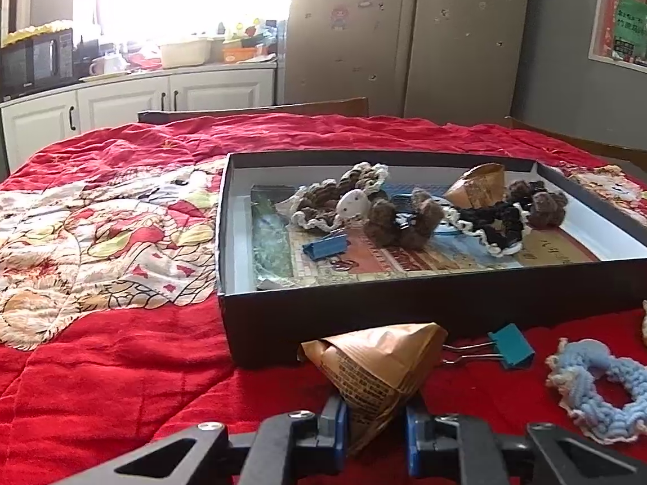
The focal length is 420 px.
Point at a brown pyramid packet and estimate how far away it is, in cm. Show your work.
Pixel: (380, 365)
Edge pixels: (340, 393), (441, 347)
Size in the image = √((441 - 340)² + (393 - 347)²) = 111 px
Real size ≈ 3.7 cm
Distance = focal length · real size / size in the image = 420 · 3.7 / 111 = 14.0 cm
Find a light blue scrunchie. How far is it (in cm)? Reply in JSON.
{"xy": [578, 363], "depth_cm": 18.3}
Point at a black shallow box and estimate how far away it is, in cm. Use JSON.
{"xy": [265, 325], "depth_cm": 17.7}
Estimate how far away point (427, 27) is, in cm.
129.5
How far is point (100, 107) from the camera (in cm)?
140.9
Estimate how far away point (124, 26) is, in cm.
157.0
